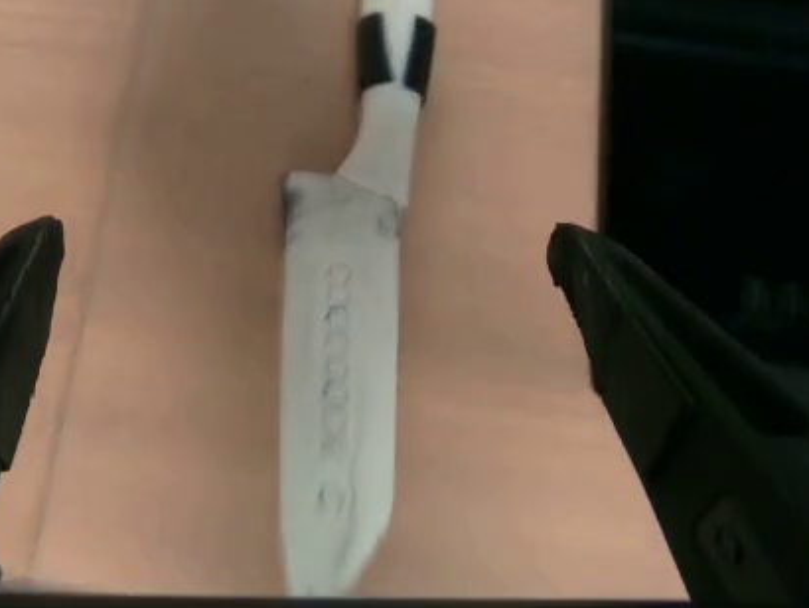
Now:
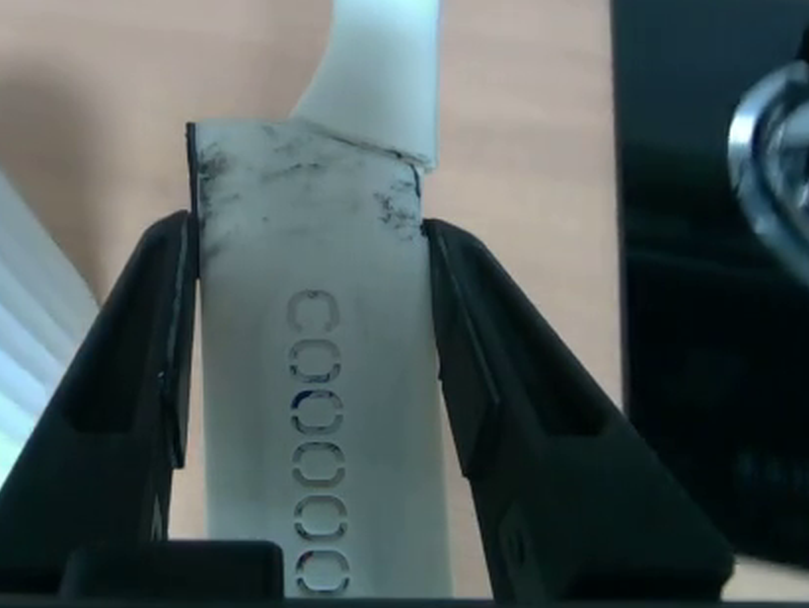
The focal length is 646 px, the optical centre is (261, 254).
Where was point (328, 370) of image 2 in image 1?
moved
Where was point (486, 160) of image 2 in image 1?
out of view
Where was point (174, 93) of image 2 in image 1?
out of view
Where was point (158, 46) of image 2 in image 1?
out of view
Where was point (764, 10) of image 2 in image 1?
out of view
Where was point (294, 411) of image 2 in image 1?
moved
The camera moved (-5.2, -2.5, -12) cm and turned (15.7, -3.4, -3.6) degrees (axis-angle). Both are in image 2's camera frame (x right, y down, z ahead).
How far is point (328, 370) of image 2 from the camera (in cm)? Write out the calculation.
Same point in image 1: it moved, so can't triangulate
Depth ~ 12.0 cm
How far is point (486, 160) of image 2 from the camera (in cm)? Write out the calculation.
Same point in image 1: out of view, so can't triangulate
Depth ~ 46.6 cm
